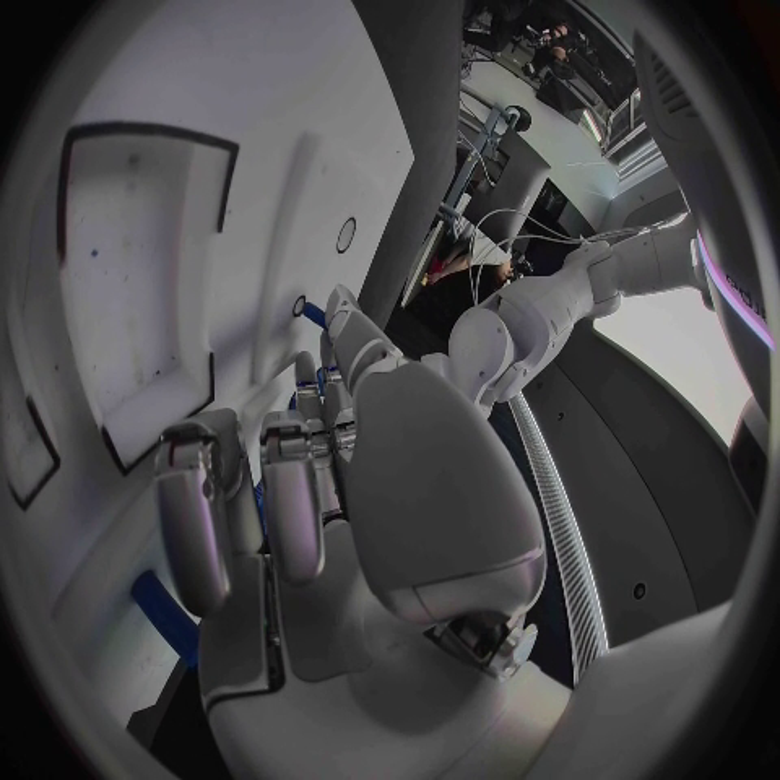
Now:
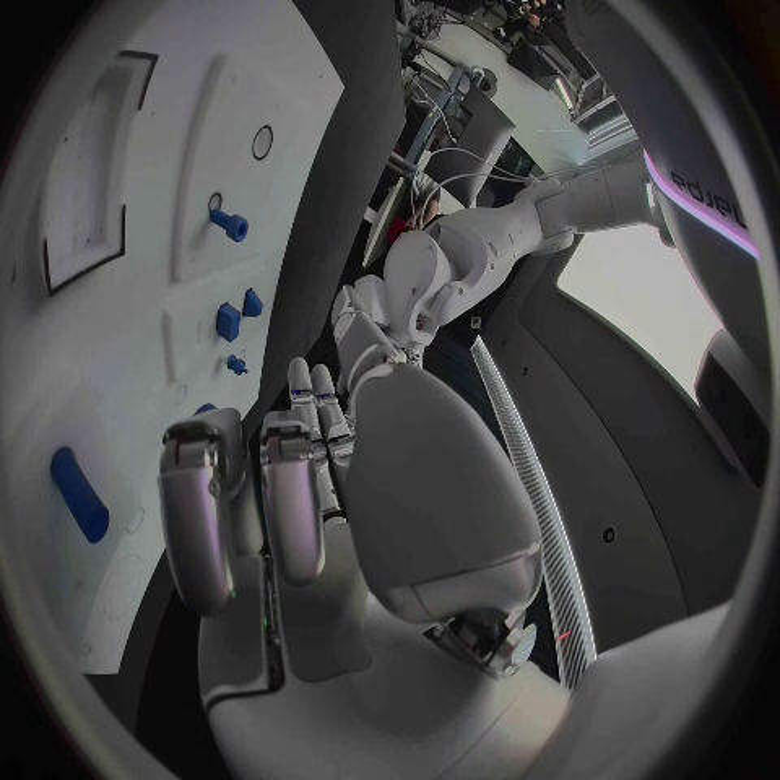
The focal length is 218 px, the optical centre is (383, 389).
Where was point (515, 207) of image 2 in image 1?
[568, 273]
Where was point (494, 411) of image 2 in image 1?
[527, 456]
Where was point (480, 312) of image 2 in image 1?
hidden
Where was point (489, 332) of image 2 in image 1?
hidden
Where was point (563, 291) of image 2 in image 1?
[600, 333]
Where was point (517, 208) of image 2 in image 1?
[570, 275]
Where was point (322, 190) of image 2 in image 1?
[384, 259]
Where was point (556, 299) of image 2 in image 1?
[593, 341]
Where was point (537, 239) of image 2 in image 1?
[588, 306]
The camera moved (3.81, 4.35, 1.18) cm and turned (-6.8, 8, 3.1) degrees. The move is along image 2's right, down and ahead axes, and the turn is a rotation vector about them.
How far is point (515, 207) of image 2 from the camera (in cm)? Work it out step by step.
Match in image 1: (568, 273)
Lens distortion: too large to triangulate
Depth ≈ 28.0 cm
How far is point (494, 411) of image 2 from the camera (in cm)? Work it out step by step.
Match in image 1: (527, 456)
Lens distortion: too large to triangulate
Depth ≈ 210.2 cm
